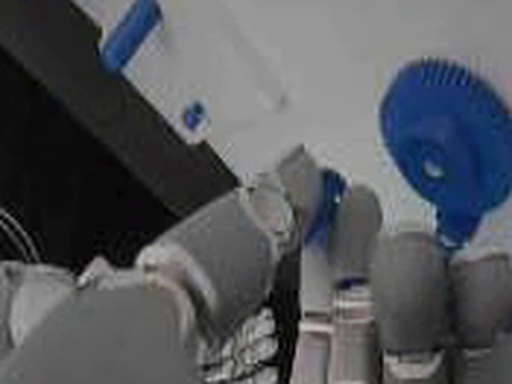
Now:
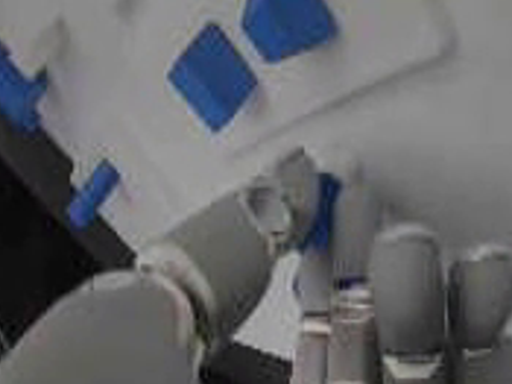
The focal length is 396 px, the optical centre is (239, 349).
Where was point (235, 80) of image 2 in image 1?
out of view
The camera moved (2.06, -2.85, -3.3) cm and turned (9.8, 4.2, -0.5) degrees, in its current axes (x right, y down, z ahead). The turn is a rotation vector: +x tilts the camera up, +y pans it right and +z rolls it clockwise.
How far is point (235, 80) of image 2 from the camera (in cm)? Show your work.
Match in image 1: out of view, so can't triangulate
Estimated depth ≈ 10.6 cm
